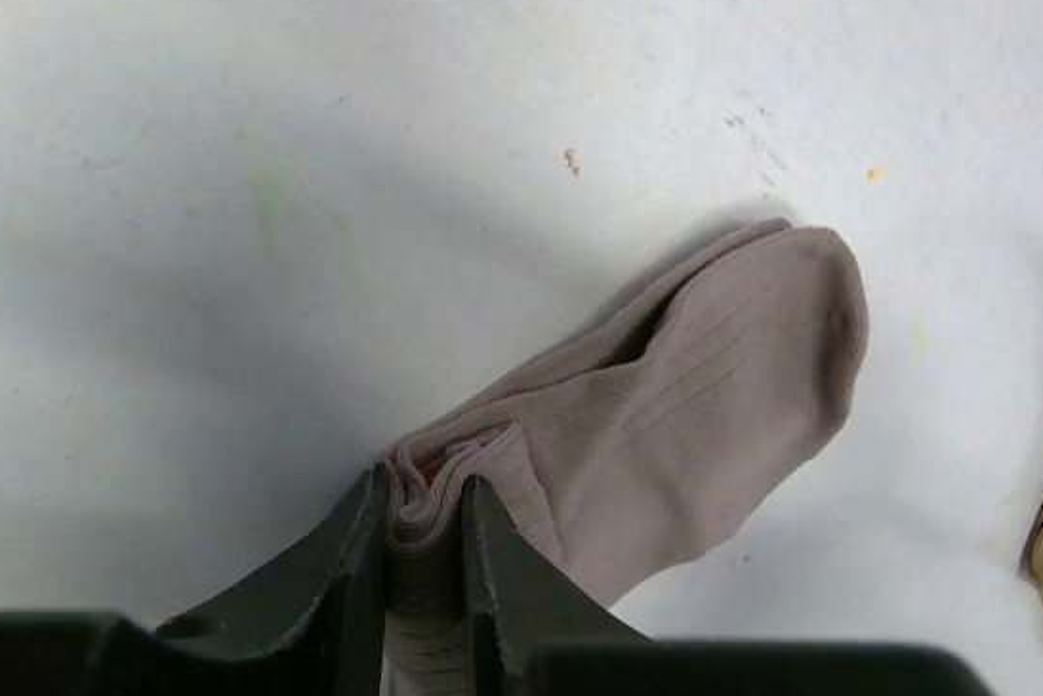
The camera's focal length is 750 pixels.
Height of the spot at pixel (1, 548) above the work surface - 0.0 inches.
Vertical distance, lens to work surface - 5.0 inches.
